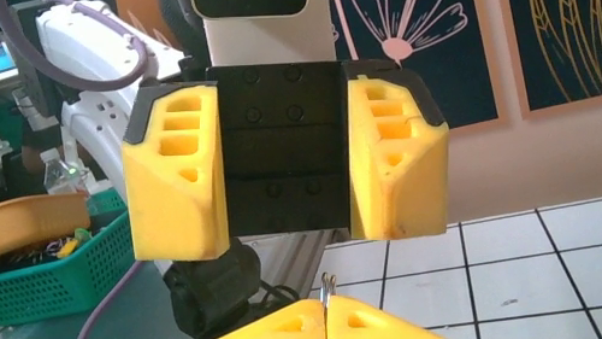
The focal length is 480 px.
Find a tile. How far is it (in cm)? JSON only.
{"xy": [533, 285], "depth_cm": 49.2}
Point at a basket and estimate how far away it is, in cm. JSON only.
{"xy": [65, 287], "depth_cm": 70.8}
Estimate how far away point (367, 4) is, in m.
0.665
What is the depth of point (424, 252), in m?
0.616
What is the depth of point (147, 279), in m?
0.791
